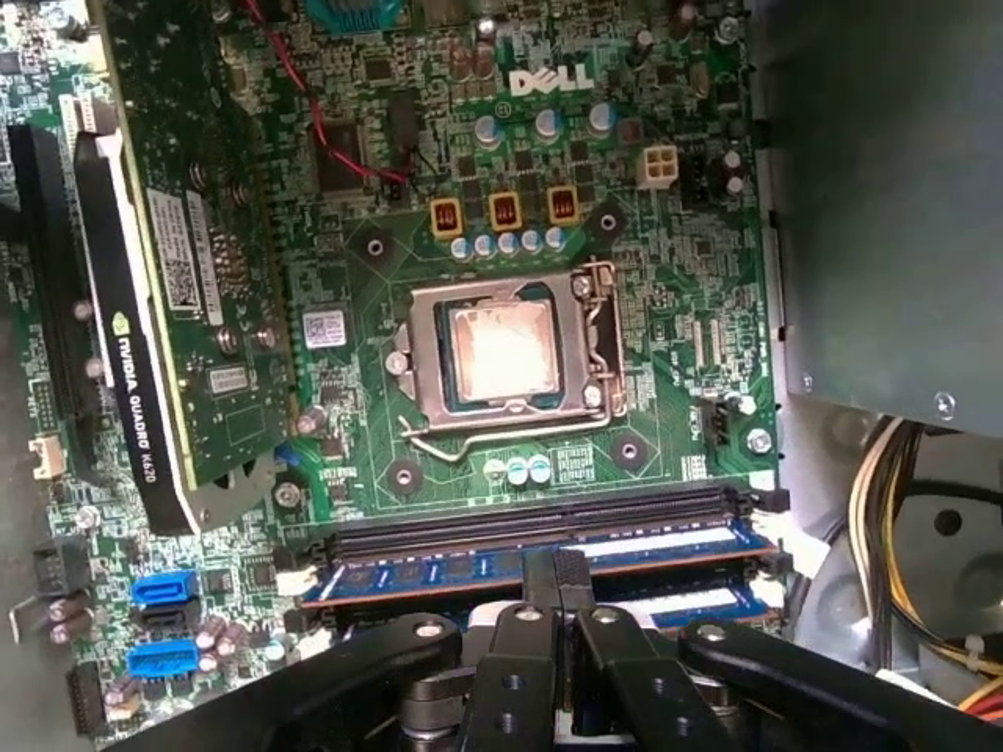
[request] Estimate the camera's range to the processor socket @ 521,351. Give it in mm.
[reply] 198 mm
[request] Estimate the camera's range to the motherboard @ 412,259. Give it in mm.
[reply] 199 mm
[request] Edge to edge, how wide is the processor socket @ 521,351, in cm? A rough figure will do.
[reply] 5 cm
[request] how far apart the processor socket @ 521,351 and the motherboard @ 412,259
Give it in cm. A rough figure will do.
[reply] 5 cm
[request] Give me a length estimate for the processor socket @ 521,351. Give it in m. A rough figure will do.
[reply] 0.08 m
